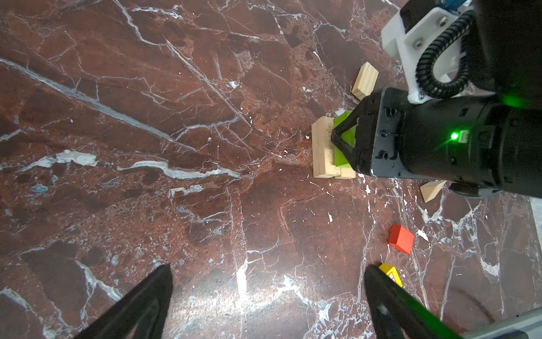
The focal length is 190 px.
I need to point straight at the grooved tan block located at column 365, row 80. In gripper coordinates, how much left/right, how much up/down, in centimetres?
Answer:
Aligning the claw with the grooved tan block located at column 365, row 80 in the gripper's own frame takes 16.7 cm right and 6.8 cm up.
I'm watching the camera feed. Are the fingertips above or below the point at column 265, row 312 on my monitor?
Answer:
In the 2D image, the fingertips are above the point at column 265, row 312.
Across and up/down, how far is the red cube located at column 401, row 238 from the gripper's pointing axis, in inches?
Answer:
Aligning the claw with the red cube located at column 401, row 238 in the gripper frame takes 8.1 in right and 5.2 in down.
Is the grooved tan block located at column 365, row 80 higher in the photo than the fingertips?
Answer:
Yes.
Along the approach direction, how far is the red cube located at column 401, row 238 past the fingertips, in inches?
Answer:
The along-axis distance from the fingertips to the red cube located at column 401, row 238 works out to 6.0 in.
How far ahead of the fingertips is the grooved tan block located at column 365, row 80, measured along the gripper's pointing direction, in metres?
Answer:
The approach depth from the fingertips to the grooved tan block located at column 365, row 80 is about 0.286 m.
